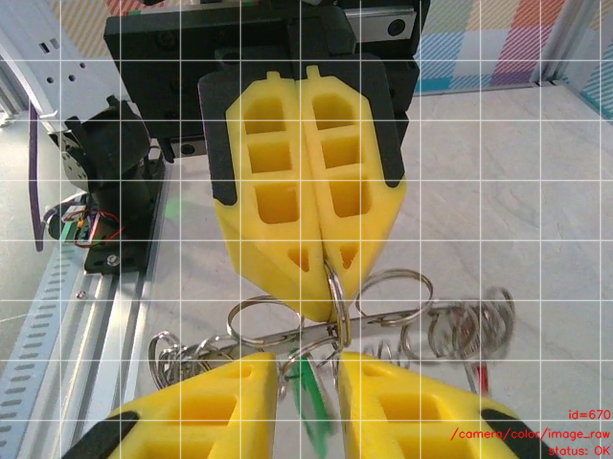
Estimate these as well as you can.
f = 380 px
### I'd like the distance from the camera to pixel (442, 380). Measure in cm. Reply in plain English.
The camera is 34.2 cm from pixel (442, 380).

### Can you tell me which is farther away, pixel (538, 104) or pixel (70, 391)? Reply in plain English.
I'd go with pixel (538, 104).

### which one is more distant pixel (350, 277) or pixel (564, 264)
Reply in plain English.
Pixel (564, 264) is the more distant one.

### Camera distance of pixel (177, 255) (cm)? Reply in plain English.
It's 44.4 cm away.

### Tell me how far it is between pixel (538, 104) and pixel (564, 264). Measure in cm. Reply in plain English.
Approximately 36.1 cm.

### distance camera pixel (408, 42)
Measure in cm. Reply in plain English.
About 13.2 cm.

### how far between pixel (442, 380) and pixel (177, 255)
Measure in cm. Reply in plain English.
The distance is about 31.2 cm.

